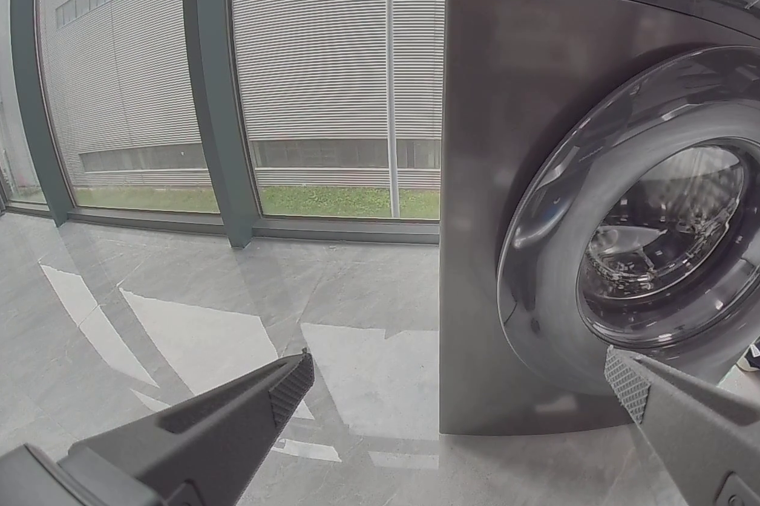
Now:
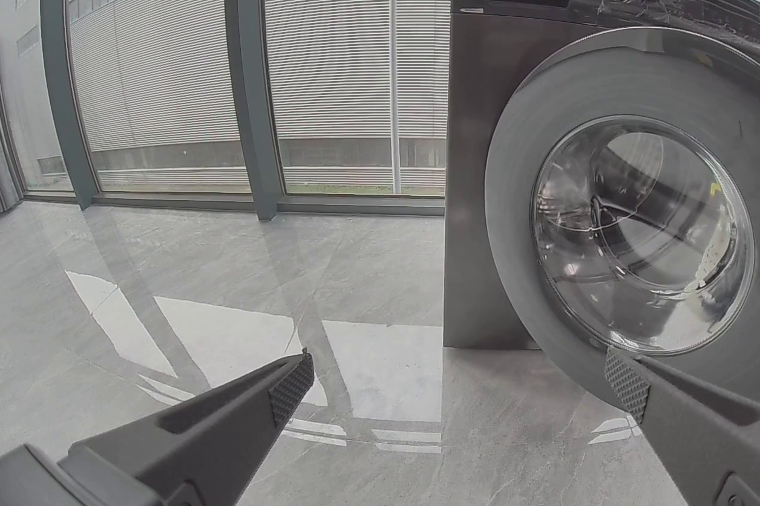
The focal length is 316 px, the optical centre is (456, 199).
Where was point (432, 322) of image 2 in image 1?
[427, 394]
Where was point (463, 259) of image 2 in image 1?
[465, 352]
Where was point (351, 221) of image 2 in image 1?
[335, 250]
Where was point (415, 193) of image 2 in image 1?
[409, 216]
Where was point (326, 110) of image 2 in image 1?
[303, 121]
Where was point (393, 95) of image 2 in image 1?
[381, 103]
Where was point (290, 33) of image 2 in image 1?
[260, 32]
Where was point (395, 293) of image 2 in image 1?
[382, 352]
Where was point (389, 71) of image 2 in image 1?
[375, 74]
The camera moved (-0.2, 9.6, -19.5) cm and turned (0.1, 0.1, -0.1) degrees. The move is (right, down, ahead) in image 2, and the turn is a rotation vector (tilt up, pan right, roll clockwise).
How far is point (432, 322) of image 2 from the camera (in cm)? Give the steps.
Match in image 1: (427, 394)
Lens distortion: too large to triangulate
Depth ≈ 81.5 cm
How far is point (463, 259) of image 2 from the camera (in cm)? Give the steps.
Match in image 1: (465, 352)
Lens distortion: too large to triangulate
Depth ≈ 59.8 cm
